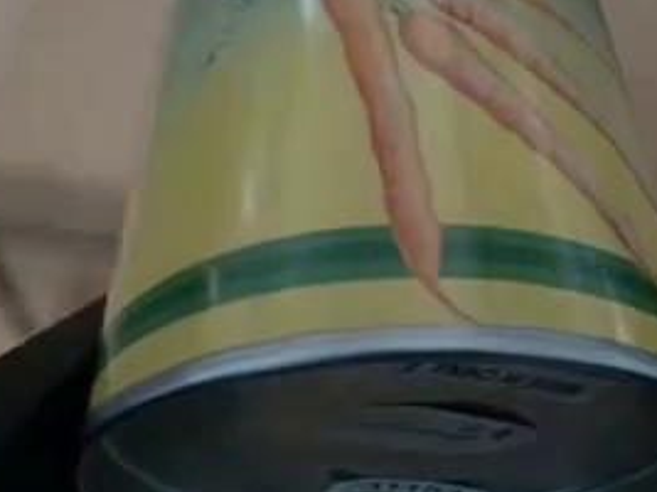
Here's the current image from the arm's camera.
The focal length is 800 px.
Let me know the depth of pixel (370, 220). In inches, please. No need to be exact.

Around 3 in.

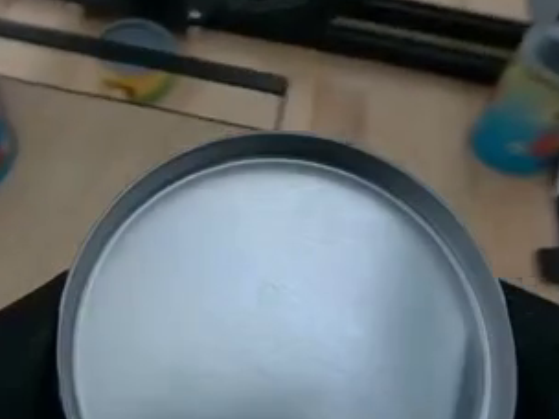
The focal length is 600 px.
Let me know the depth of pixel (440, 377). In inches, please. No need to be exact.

Around 4 in.

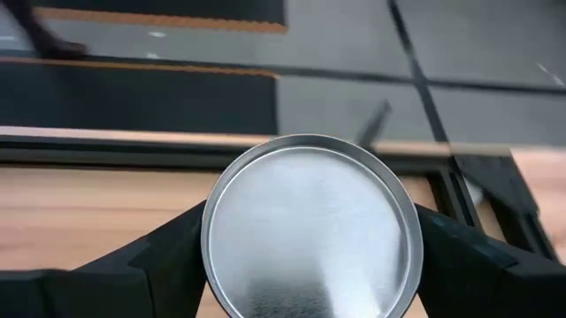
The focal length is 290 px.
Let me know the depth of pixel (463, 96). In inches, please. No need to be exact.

Around 63 in.

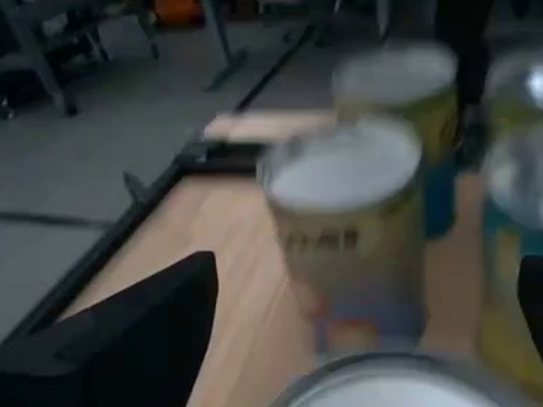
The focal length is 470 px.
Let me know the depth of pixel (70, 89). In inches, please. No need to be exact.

Around 161 in.

